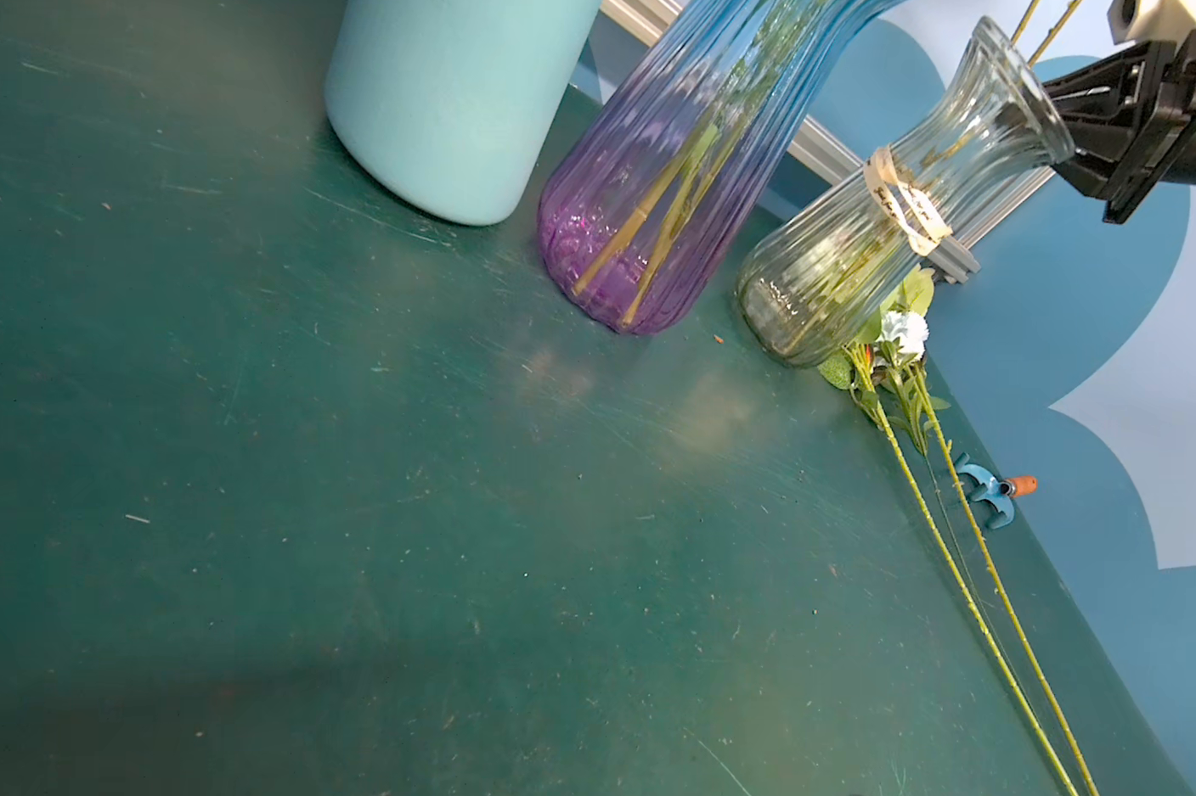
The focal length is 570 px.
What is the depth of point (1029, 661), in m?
0.460
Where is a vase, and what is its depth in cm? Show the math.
Position in the image: (655, 188)
Edges: (666, 32), (793, 135)
Size in the image = √((793 − 666)² + (135 − 32)²) = 164 px
Physical size ≈ 7.2 cm
Depth = focal length × physical size ÷ size in the image = 570 × 7.2 ÷ 164 = 25.0 cm
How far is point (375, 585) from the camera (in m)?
0.180
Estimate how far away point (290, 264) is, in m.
0.216
